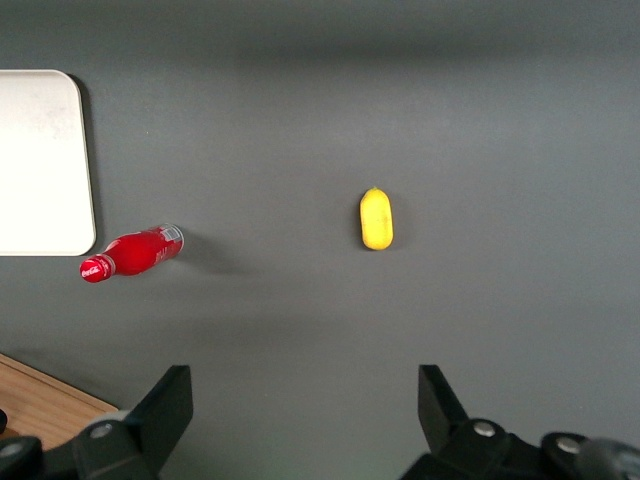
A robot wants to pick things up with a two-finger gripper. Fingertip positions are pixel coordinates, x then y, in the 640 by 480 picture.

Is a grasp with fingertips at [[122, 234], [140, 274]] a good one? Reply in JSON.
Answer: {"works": false, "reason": "misses"}

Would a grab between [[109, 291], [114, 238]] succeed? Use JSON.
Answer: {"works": true}

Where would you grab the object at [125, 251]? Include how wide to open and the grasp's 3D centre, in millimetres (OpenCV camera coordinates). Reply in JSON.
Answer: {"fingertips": [[106, 241], [125, 280]], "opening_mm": 49, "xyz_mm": [-236, 23, 434]}

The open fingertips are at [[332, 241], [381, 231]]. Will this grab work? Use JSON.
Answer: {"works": false, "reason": "finger_hits_object"}

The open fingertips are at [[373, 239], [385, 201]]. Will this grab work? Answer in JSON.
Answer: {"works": false, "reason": "too_narrow"}

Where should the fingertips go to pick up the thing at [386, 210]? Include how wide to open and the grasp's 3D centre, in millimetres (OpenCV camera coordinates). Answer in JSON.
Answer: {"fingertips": [[353, 220], [395, 216]], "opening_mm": 61, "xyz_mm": [71, -32, 558]}

